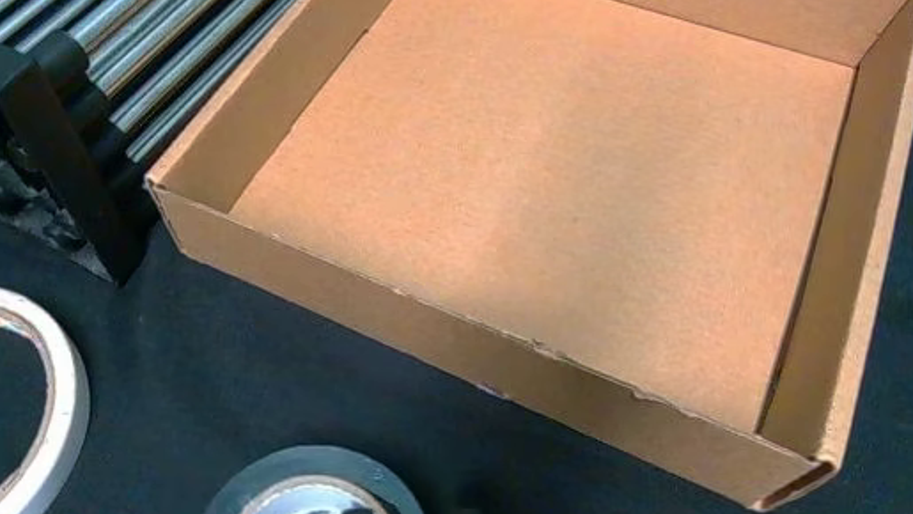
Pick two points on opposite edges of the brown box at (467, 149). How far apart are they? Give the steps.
Actual size ≈ 20.2 cm
Edge pixels: (221, 87), (886, 255)
Size in the image = sqrt((886 - 221)^2 + (255 - 87)^2) = 686 px
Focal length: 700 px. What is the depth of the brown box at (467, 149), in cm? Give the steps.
Depth = focal length * actual size / size in the image = 700 * 20.2 / 686 = 20.6 cm
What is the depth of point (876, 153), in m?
0.214
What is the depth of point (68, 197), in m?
0.197
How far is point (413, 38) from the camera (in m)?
0.295
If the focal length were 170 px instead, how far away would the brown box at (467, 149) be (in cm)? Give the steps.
Depth = focal length * actual size / size in the image = 170 * 20.2 / 686 = 5.0 cm
